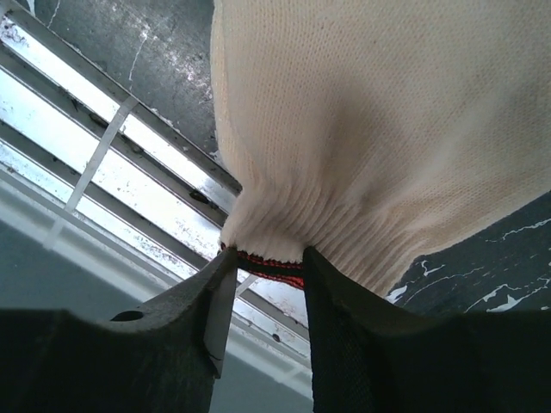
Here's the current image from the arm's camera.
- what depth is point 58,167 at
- About 14.4 cm.
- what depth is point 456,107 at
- About 10.1 cm.
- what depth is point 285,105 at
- About 10.9 cm.
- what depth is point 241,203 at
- About 13.5 cm.
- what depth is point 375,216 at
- About 12.7 cm.
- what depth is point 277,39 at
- About 10.0 cm.
